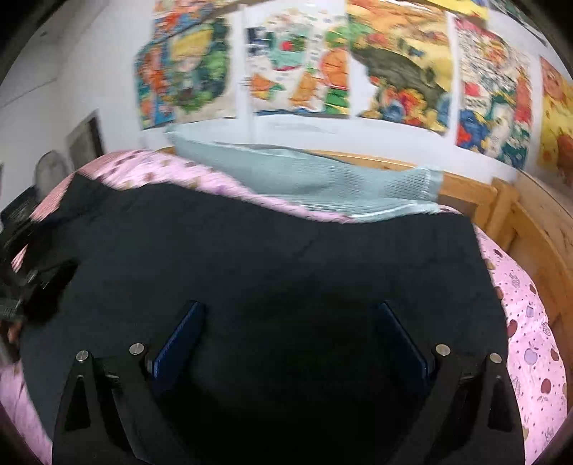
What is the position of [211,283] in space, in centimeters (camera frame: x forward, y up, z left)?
(12.6, -2.5, 4.6)

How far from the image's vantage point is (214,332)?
105 millimetres

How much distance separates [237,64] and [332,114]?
0.30 metres

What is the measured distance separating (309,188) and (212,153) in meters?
0.26

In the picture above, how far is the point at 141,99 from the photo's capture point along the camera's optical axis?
0.60 m

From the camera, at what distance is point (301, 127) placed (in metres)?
0.52

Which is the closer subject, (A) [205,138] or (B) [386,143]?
(B) [386,143]

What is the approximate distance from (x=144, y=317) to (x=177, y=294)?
0.086 feet

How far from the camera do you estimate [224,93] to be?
0.52 meters

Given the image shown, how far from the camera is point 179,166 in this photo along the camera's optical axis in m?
0.36

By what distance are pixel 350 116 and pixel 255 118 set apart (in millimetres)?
256

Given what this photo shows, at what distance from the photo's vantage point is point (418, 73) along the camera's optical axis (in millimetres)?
330

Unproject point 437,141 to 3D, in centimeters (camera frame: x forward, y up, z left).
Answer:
(41.0, 24.3, -36.0)

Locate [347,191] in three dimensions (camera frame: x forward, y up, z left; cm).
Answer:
(42.6, 10.1, -11.6)

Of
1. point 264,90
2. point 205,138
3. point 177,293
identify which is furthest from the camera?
point 205,138

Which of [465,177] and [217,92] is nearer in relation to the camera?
[465,177]

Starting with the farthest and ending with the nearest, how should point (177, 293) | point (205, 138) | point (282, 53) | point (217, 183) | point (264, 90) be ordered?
1. point (205, 138)
2. point (264, 90)
3. point (282, 53)
4. point (217, 183)
5. point (177, 293)

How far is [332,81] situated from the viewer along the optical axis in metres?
0.42

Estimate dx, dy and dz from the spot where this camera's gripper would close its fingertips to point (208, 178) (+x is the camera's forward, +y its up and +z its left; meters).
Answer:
(0.233, 0.149, 0.142)

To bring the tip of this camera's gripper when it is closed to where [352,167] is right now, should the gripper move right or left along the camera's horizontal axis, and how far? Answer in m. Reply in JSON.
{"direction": "right", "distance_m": 0.129}

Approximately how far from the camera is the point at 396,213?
0.33 m

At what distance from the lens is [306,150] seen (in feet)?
1.64

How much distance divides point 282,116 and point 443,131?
1.359ft

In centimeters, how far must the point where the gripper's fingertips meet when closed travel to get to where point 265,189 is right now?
37.8
